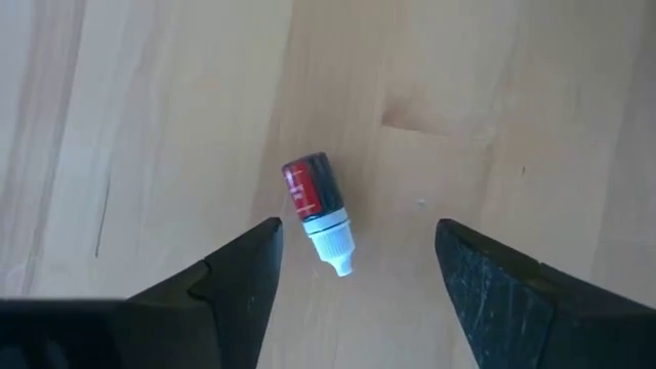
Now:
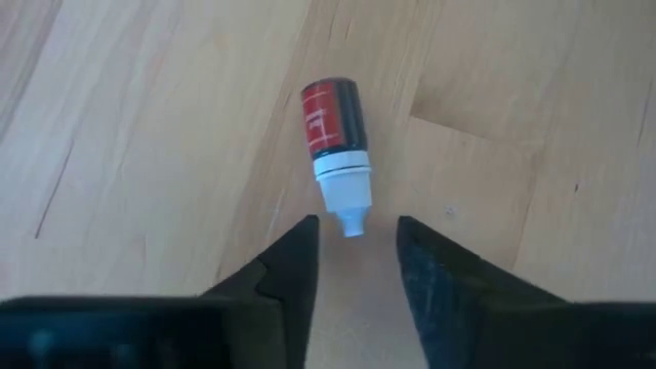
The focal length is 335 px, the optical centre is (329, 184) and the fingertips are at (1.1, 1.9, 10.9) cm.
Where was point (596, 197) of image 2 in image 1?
[540, 176]
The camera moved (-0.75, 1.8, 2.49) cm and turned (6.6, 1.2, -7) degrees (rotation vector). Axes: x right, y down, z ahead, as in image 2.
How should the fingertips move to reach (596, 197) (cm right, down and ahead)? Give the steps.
Same point in image 1: (540, 176)
Lens distortion: small
With the camera's turn undone = (540, 176) rotated by (-6.6, -1.2, 7) degrees = (529, 240)
Disparity in x = 529 - 596 = -67 px
Pixels from centre = 529 - 329 = 200 px
Depth = (focal length * move right - pixels from centre * move ahead) / disparity = (335 * (-0.75) - 200 * 2.49) / (-67) = (-251.25 - 498) / (-67) = -749.25 / (-67) = 11.2 cm
Right of the camera = (x - centre x) * depth / focal length = (596 - 329) * 11.2 / 335 = 8.9 cm
Down from the camera = (y - centre y) * depth / focal length = (197 - 184) * 11.2 / 335 = 0.4 cm
From the fingertips = (right, down, depth) - fingertips = (8.9, 0.4, 11.2) - (1.1, 1.9, 10.9) = (7.8, -1.5, 0.3) cm
Between the fingers? no
